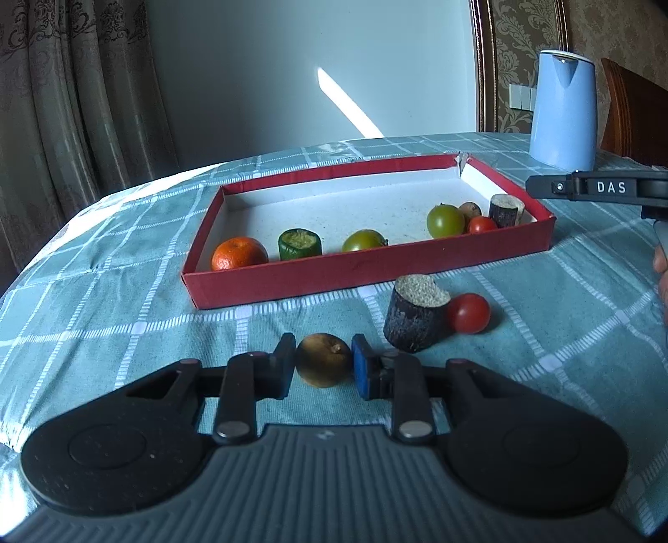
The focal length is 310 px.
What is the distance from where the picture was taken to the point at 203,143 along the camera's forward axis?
3.792ft

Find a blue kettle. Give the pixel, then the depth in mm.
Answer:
(564, 111), 384 mm

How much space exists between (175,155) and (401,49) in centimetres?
99.9

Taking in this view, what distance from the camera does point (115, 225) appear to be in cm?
39.8

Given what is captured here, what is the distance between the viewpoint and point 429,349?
0.569 ft

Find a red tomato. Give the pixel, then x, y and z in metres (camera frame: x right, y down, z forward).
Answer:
[469,312], at (0.085, 0.028, 0.169)

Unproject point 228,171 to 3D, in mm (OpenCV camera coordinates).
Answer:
(-178, -171, 538)

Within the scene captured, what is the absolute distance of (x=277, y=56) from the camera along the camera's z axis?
948 millimetres

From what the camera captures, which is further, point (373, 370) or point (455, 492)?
point (373, 370)

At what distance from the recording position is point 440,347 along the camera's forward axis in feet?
0.569

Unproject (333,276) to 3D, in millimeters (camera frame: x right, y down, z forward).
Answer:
(6, 8, 216)

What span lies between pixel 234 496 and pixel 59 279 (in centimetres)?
40.2

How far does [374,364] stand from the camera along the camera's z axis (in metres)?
0.103

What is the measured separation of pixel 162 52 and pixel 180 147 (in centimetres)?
44.3

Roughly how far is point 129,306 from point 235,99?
1.075 m

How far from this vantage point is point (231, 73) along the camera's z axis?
0.992 metres

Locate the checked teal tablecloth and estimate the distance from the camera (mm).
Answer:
(105, 318), 224 mm

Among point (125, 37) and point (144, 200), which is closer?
point (144, 200)

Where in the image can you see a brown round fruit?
(324, 364)

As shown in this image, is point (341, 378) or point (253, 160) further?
point (253, 160)

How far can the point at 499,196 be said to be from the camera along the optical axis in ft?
0.844

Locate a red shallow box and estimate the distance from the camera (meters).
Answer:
[368, 274], 0.220 meters
